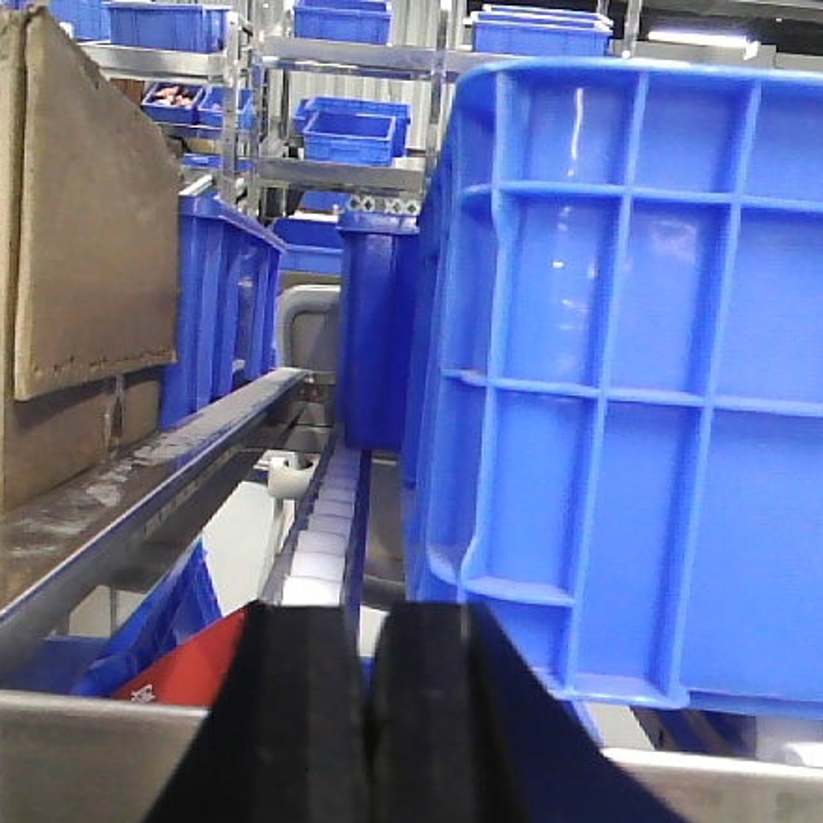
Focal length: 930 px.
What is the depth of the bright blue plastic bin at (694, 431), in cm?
24.9
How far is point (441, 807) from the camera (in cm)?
7.8
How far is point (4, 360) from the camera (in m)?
0.34
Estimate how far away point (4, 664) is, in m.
0.26
